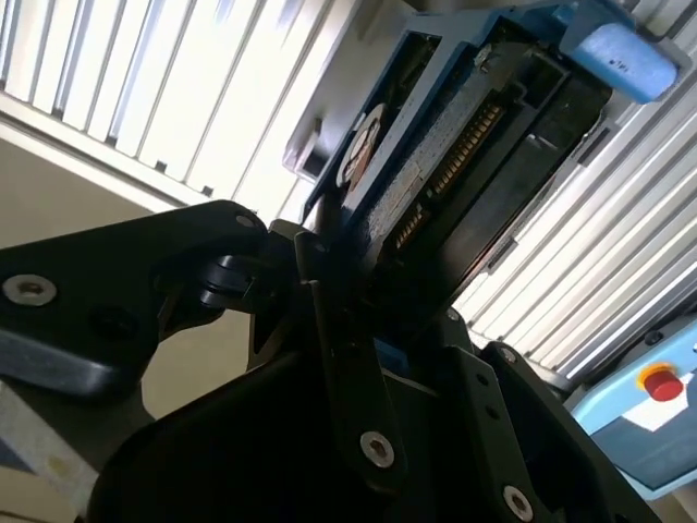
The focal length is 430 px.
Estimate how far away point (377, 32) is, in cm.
29.0
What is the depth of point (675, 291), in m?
0.410
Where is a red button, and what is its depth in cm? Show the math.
Pixel: (664, 387)
Endpoints: (652, 397), (674, 375)
Span in the image = √((674 − 652)² + (397 − 375)²) = 31 px
Actual span ≈ 2.9 cm
Distance from the camera = focal length × actual span / span in the image = 430 × 2.9 / 31 = 40.2 cm
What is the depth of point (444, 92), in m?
0.117
